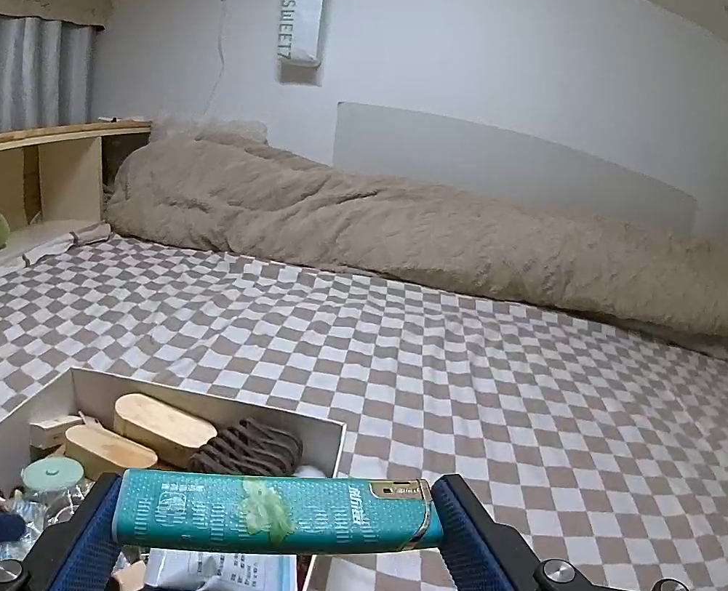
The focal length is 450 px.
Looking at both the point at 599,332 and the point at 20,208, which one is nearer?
the point at 599,332

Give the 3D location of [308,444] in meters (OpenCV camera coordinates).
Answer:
(-0.042, 0.117, 0.337)

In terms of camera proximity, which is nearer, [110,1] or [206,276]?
[206,276]

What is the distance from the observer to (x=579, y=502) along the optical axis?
0.43m

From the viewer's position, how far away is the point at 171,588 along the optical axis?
0.633ft

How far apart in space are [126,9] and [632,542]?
73.15 inches

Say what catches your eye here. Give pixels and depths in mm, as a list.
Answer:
- checked bedsheet (534, 413): 592 mm
- white box (105, 386): 349 mm
- teal lighter (276, 509): 95 mm

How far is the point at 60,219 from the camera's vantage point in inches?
42.68

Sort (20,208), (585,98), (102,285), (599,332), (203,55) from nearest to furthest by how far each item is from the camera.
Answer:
(102,285) → (599,332) → (20,208) → (585,98) → (203,55)

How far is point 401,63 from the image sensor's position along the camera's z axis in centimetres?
117.9

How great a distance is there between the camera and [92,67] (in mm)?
1261

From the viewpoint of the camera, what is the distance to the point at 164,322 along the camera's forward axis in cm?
68.4

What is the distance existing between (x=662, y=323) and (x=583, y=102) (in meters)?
0.66

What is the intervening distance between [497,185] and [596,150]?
1.118 ft

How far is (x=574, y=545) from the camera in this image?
0.37 m

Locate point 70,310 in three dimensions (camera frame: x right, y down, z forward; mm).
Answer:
(-508, 11, 665)

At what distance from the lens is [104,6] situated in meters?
1.15

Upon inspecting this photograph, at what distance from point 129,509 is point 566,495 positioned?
48.9cm
